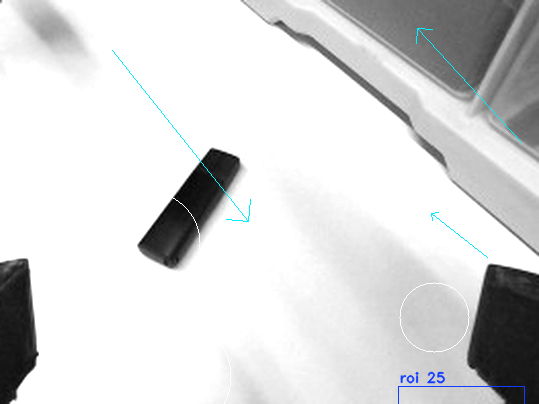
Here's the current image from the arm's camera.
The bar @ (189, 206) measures 18 mm across.
